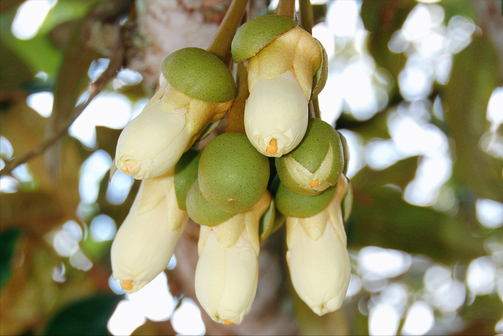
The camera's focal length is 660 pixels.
<question>What's the overall length of the drooping flower bud at [320, 256] (cm)? Number only.</question>
<answer>4.4</answer>
<question>Tell me if the drooping flower bud at [320, 256] is wider than 4 centimetres. True or false?</question>
<answer>False</answer>
<question>Could you estimate how far the green bud cap at [233, 172] is from the camera (cm)? Number only.</question>
<answer>18.6</answer>
